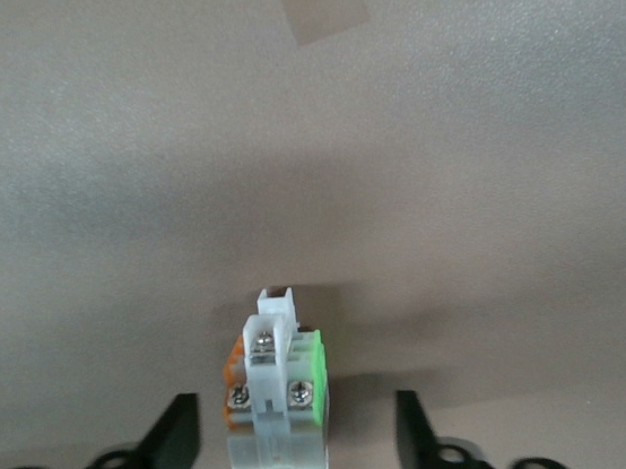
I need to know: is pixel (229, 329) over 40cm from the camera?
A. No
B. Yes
A
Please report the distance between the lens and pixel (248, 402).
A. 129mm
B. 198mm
A
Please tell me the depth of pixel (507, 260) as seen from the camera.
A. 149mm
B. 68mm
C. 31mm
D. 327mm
A
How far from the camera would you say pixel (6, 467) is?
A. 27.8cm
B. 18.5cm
B
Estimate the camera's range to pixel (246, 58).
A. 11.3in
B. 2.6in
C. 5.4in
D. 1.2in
C
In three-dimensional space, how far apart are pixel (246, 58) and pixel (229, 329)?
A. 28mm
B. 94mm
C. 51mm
B
